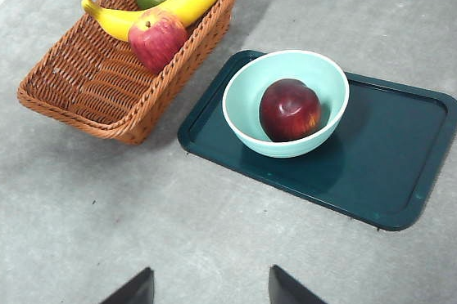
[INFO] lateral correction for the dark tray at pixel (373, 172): Right.
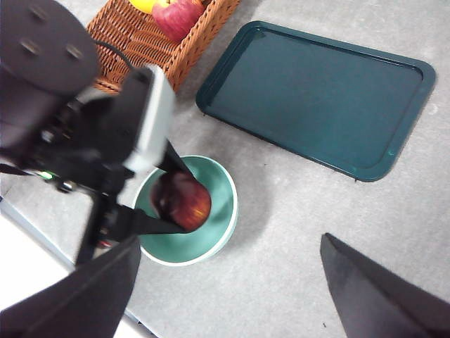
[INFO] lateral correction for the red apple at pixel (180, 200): Left.
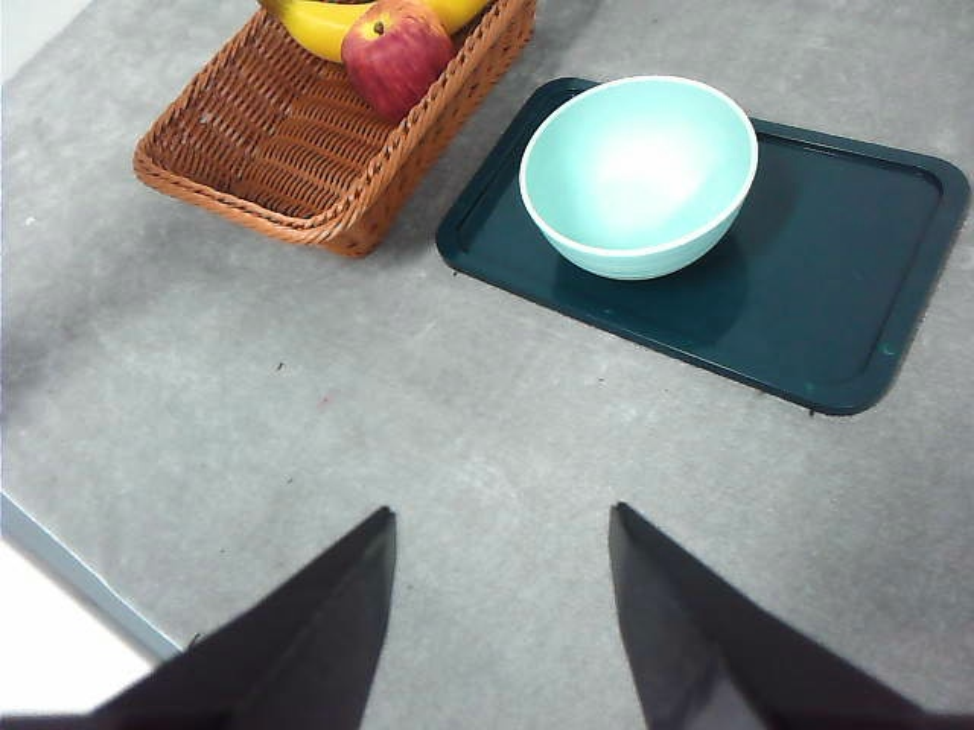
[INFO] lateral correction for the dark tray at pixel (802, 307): Right.
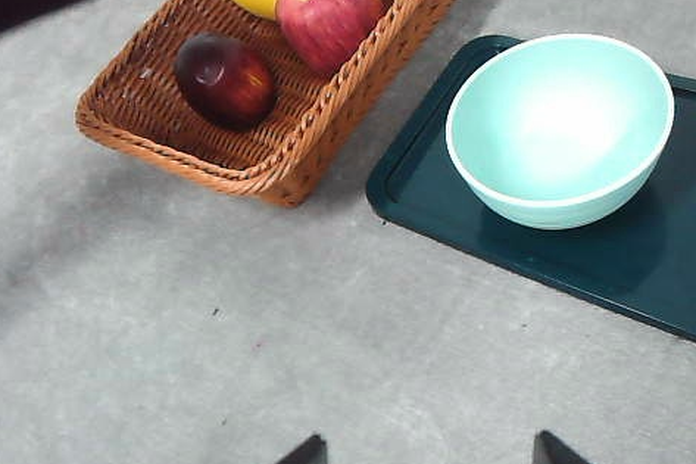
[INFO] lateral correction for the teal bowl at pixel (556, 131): Right.
